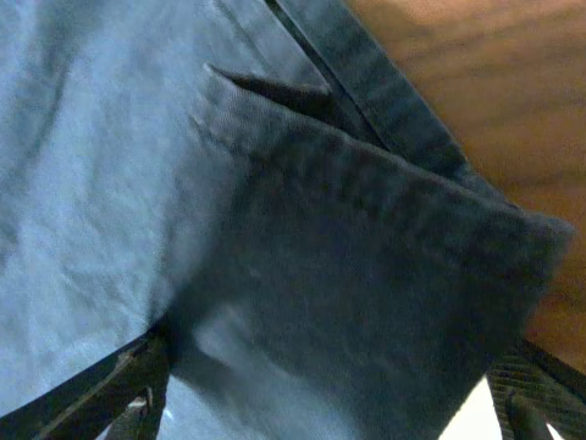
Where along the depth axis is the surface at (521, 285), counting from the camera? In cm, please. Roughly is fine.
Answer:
Approximately 8cm.
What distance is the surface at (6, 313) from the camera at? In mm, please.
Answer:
About 203mm from the camera.
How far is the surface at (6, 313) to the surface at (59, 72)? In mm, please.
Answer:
Best guess: 120mm.
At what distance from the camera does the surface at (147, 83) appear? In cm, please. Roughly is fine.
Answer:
The surface at (147, 83) sits about 14cm away.
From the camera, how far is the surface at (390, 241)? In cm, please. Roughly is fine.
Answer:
That's 9cm.
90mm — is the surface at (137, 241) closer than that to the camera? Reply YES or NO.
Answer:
NO.
